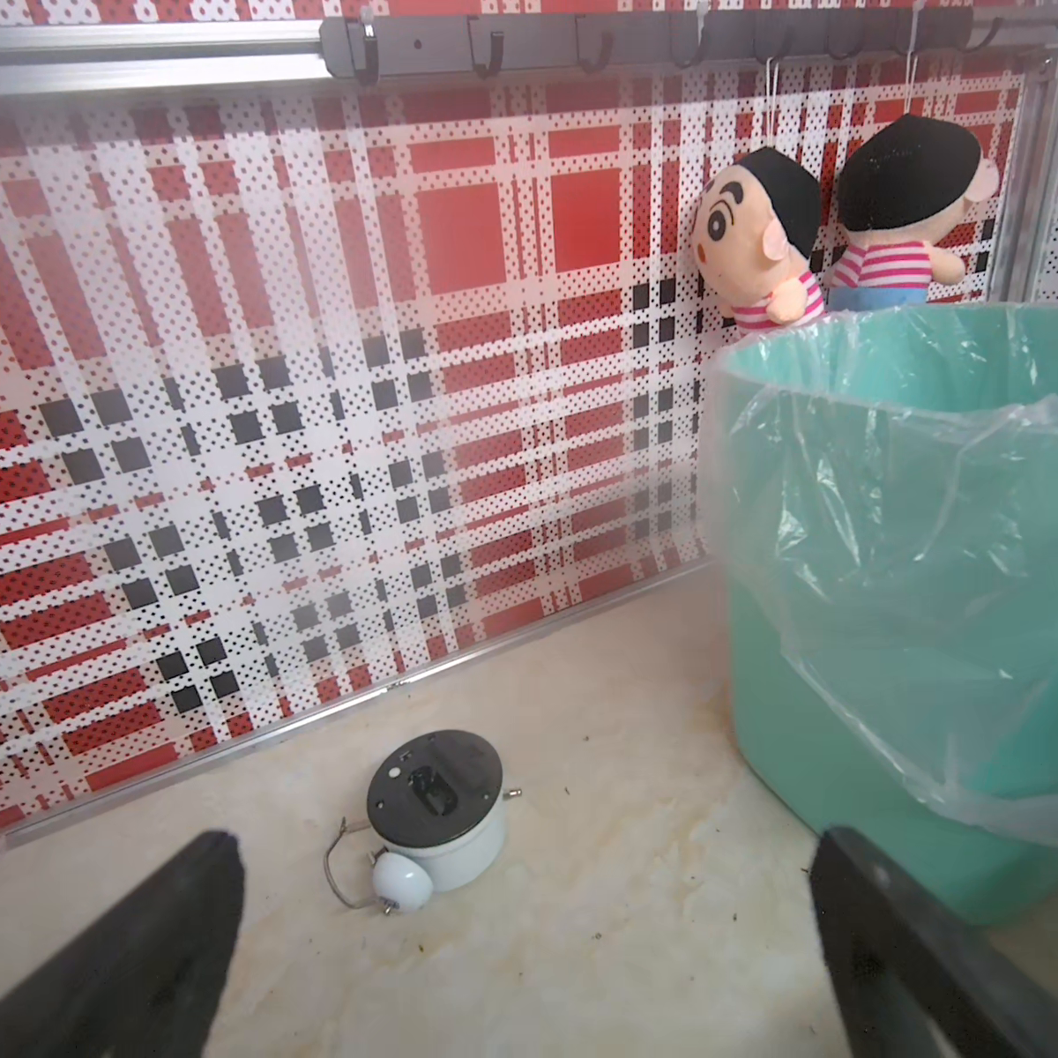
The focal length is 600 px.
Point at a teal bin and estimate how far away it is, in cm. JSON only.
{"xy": [1020, 501], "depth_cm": 19.9}
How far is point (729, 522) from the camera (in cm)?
29.1
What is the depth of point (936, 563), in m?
0.223
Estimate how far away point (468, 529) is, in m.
0.584
